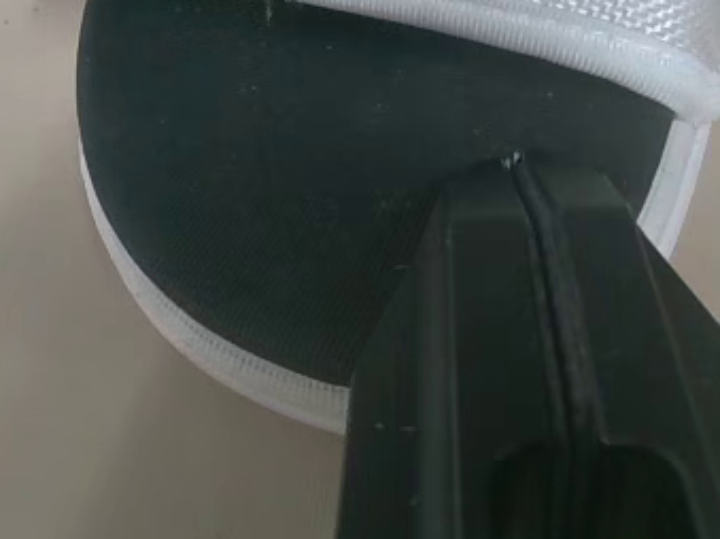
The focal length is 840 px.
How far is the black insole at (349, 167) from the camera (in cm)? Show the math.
Actual size ≈ 4.2 cm
Opposite edges: (295, 369), (388, 25)
Size in pixels = √((388 − 295)² + (369 − 25)²) = 356 px
Distance = focal length × actual size / size in pixels = 840 × 4.2 / 356 = 9.9 cm
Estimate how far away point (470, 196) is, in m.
0.076
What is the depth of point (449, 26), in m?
0.093
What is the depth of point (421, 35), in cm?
9.5
